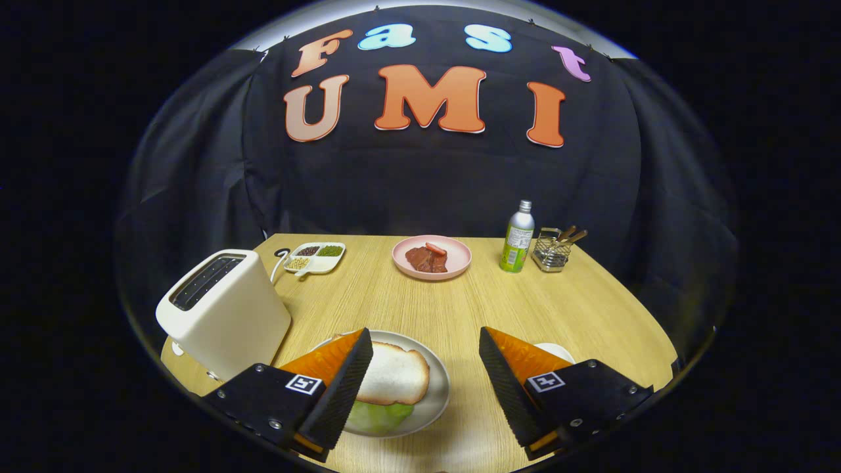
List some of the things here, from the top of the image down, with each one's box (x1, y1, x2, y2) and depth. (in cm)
orange letter: [375, 64, 487, 133], 51.8 cm
orange letter: [284, 75, 349, 142], 64.7 cm
orange letter: [527, 81, 565, 148], 57.0 cm
green silver bottle: [500, 200, 535, 273], 45.4 cm
pink plate: [392, 235, 472, 281], 57.9 cm
white divided dish: [283, 242, 346, 279], 49.5 cm
bread slice: [356, 342, 430, 405], 22.6 cm

